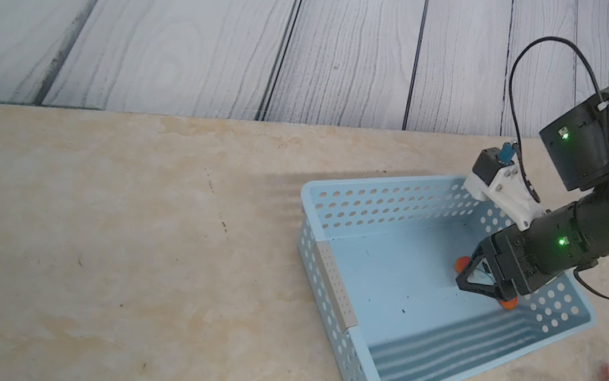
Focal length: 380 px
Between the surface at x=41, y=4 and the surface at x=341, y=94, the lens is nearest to the surface at x=41, y=4.
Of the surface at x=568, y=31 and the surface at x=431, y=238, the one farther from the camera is the surface at x=568, y=31.
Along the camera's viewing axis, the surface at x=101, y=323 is 13.1 inches out.
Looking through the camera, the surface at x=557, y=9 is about 22.7 inches away.
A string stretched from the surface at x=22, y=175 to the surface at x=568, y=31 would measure 29.4 inches.
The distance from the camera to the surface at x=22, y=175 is 15.9 inches.
